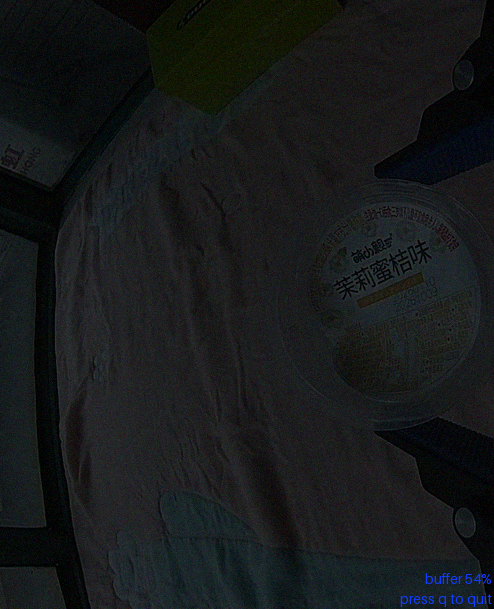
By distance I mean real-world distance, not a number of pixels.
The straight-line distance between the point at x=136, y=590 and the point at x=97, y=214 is 53.8 cm.
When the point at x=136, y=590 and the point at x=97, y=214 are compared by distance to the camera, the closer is the point at x=136, y=590.
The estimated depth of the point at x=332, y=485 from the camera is 26.0 cm.
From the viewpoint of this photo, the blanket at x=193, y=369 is 38.5 cm away.
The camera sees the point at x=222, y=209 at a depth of 41.3 cm.
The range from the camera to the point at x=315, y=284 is 12.7 cm.
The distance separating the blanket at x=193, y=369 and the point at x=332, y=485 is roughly 17.4 cm.
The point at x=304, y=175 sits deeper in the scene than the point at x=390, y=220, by 23.2 cm.
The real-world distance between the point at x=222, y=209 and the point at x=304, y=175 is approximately 10.1 cm.
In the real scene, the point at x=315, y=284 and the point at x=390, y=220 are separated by 3.0 cm, point to point.
